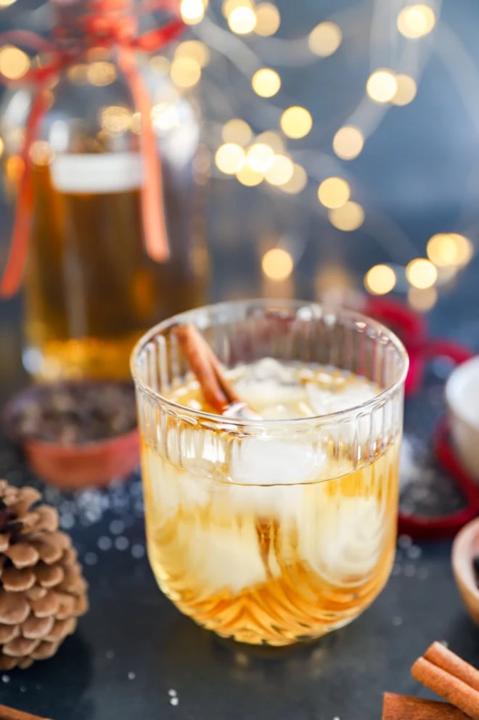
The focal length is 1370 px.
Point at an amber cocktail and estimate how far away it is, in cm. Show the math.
Location: (274, 472)
Opposite edges: (263, 641), (283, 304)
Size in pixels = √((283 − 263)² + (641 − 304)²) = 338 px
True size ≈ 10.3 cm
Depth = focal length × true size / size in pixels = 1370 × 10.3 / 338 = 41.7 cm
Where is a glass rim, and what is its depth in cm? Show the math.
Location: (265, 422)
Opposite edges: (130, 363), (408, 363)
Size in pixels = 408 − 130 = 278 px
True size ≈ 8.6 cm
Depth = focal length × true size / size in pixels = 1370 × 8.6 / 278 = 42.4 cm
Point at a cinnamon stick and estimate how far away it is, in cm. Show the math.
Location: (211, 374)
Opposite edges: (178, 325), (244, 419)
Size in pixels = √((244 − 178)² + (419 − 325)²) = 115 px
True size ≈ 3.7 cm
Depth = focal length × true size / size in pixels = 1370 × 3.7 / 115 = 44.1 cm
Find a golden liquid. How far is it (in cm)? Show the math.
Location: (270, 543)
Opposite edges: (148, 537), (394, 548)
Size in pixels = √((394 − 148)² + (548 − 537)²) = 246 px
True size ≈ 7.5 cm
Depth = focal length × true size / size in pixels = 1370 × 7.5 / 246 = 41.8 cm
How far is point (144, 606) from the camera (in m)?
0.472
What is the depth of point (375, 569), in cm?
43.2
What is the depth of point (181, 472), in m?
0.412
